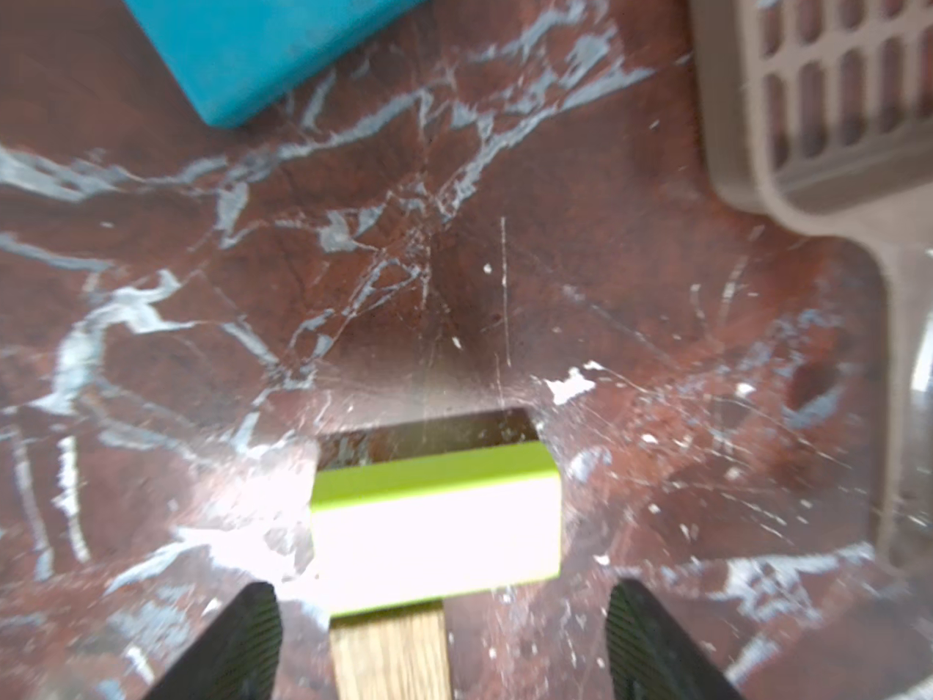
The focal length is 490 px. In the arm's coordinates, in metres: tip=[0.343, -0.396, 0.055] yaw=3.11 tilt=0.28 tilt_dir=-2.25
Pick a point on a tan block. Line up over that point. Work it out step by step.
Tan block: pixel (390, 682)
Going straight down, the gripper lands at: (426, 526)
Gap right in the picture ≈ -0.011 m
Gap up in the picture ≈ -0.044 m
Picture right, in the arm's axes = (cos(yaw), sin(yaw)) = (cos(3.11), sin(3.11)) = (-1.000, 0.032)
Picture up, in the arm's axes = (-sin(yaw), cos(yaw)) = (-0.032, -1.000)
Move = gap right × picture right + gap up × picture up = -0.011 × (-1.000, 0.032) + (-0.044) × (-0.032, -1.000) = (0.012, 0.044) m
Target = tip + move = (0.343, -0.396) + (0.012, 0.044) = (0.355, -0.352) m
Distance to move = √(0.012² + 0.044²) = 0.046 m
Already lined up (within 0.02 m)? 0.046 ≥ 0.02, so no
